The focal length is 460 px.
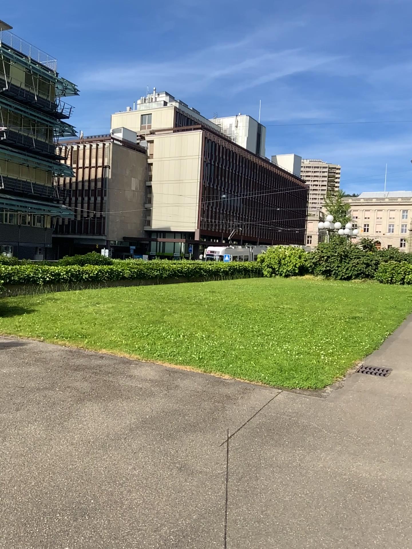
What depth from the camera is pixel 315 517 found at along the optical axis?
2.61 m

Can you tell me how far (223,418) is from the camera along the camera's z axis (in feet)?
13.2

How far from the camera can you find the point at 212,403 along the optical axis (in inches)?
174

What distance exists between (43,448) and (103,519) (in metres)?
0.99

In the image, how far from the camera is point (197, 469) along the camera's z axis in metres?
3.08

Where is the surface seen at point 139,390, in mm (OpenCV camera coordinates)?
(-686, 1274, 4773)

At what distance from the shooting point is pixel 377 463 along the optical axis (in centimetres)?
328

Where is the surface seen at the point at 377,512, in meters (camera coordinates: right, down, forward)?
(1.00, 1.42, 2.66)

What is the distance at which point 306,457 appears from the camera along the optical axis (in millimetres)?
3355

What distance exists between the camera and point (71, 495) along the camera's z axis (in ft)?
8.88

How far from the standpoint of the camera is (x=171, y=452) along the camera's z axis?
3.33m

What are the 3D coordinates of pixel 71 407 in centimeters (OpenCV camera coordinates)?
(-122, 126, 413)

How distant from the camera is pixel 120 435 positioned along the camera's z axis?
11.8 feet

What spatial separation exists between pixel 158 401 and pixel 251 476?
5.27 ft
